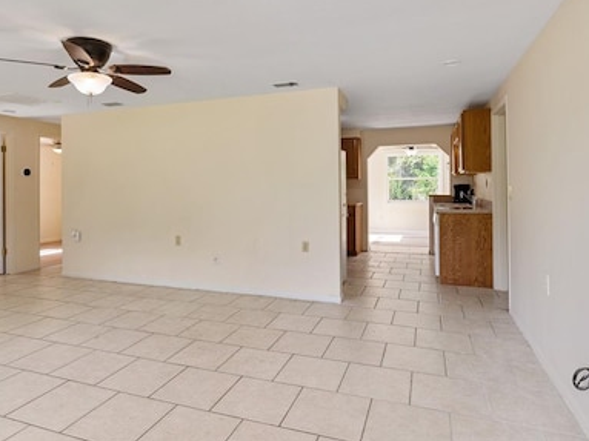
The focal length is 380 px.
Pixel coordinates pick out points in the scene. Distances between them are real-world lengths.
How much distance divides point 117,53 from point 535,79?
3065 mm

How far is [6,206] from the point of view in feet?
18.3

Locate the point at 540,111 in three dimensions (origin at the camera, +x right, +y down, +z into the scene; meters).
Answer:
(1.64, -0.74, 2.54)

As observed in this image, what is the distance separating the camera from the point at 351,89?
4.07 m

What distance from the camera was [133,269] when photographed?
514 centimetres

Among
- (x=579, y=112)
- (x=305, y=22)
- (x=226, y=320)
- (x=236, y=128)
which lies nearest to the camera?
(x=579, y=112)

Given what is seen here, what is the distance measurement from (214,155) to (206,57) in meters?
1.71

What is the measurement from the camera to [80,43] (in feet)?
8.01

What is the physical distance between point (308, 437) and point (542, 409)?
131cm

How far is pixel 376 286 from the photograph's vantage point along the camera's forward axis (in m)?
4.86

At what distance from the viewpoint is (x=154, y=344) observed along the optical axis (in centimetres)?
314

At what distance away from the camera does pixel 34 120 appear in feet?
19.1

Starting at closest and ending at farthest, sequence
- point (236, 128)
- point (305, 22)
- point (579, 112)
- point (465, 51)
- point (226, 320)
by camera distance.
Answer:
point (579, 112)
point (305, 22)
point (465, 51)
point (226, 320)
point (236, 128)

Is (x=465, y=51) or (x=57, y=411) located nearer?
(x=57, y=411)

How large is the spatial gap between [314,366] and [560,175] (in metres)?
1.96

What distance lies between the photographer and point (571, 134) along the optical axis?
6.65 ft

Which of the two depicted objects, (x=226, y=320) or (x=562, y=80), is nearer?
(x=562, y=80)

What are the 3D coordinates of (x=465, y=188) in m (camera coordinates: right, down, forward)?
(2.87, -0.58, 6.50)

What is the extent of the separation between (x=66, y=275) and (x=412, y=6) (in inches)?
217

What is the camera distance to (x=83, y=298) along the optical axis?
4.43 metres

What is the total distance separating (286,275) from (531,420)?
8.82 ft

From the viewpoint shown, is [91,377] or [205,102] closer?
[91,377]

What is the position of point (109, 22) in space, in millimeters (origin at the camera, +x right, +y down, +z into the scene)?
(-1150, -1239, 2257)
